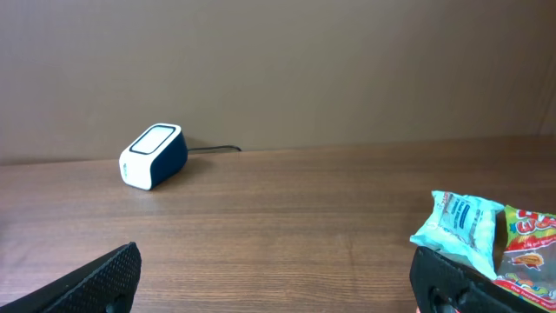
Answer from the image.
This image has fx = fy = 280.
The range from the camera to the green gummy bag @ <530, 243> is 11.8 inches.
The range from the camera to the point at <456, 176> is 18.7 inches.
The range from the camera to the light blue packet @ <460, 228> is 12.9 inches.
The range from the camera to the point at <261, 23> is 20.7 inches.
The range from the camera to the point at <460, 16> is 19.7 inches.
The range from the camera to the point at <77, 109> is 24.8 inches.
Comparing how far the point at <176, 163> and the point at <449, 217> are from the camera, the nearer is the point at <449, 217>.
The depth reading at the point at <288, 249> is 14.1 inches.
